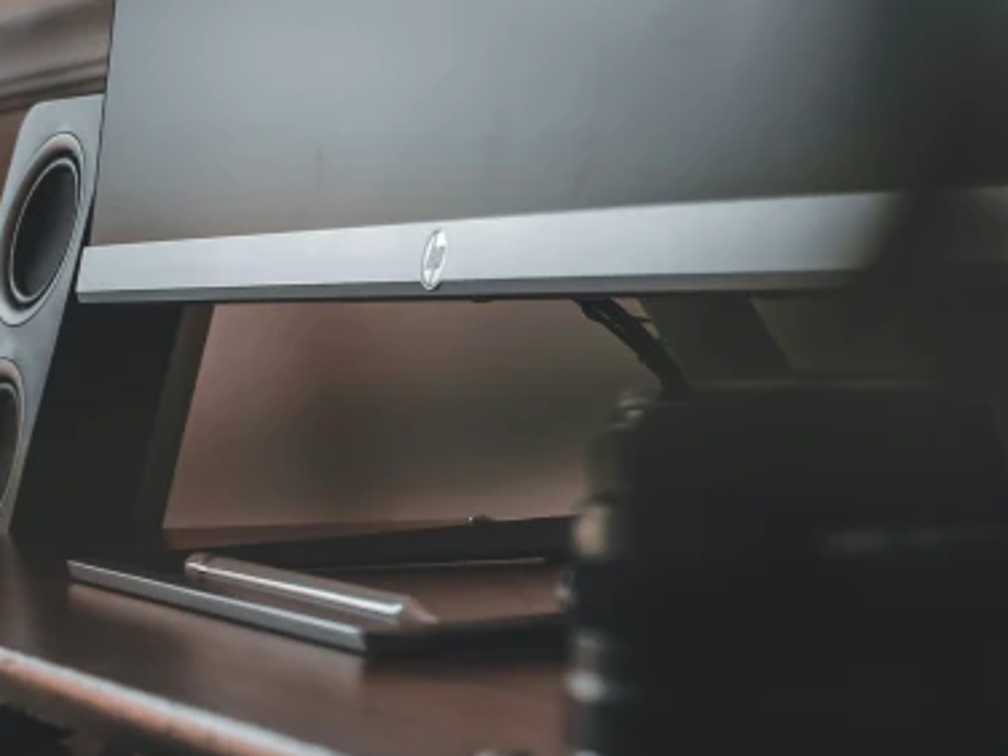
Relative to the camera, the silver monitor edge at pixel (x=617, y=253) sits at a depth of 112 cm.
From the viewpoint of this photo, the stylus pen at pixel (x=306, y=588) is 113 cm away.
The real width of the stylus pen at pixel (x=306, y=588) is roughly 1 cm.
